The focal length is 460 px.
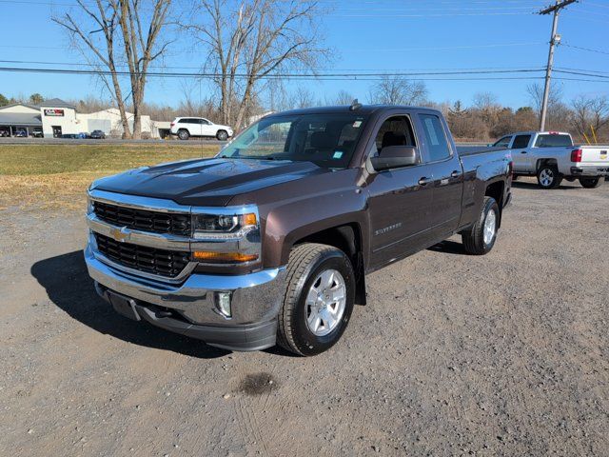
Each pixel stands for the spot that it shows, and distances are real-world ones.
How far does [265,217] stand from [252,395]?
1.20 meters

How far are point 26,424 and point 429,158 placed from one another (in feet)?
13.5

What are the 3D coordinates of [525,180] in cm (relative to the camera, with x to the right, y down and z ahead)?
(858, -186, 1777)

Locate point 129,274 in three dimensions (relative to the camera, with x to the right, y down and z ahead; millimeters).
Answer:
(-1240, 328, 3252)

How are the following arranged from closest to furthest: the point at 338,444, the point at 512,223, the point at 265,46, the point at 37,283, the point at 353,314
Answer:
the point at 338,444, the point at 353,314, the point at 37,283, the point at 512,223, the point at 265,46

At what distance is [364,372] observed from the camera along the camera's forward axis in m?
3.31

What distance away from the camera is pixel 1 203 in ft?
32.1

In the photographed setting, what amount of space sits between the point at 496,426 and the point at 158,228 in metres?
2.42

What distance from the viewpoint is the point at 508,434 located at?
2645 mm

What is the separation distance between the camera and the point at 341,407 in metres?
2.91

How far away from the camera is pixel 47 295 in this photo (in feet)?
15.5

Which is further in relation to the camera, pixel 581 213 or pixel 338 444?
pixel 581 213

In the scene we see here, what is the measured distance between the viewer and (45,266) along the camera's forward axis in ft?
18.6

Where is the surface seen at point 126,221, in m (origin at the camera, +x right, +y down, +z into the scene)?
(-1.27, -0.05, 3.26)

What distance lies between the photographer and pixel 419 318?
4254 millimetres

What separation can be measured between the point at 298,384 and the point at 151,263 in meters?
1.30

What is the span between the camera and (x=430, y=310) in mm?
4441

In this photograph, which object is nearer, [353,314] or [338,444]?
[338,444]

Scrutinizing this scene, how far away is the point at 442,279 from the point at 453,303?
0.75 metres

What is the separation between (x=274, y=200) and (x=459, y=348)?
1.94 metres

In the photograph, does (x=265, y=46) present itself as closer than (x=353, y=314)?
No

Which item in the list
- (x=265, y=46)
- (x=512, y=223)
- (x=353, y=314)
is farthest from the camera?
(x=265, y=46)

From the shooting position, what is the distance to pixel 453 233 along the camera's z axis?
5.54m
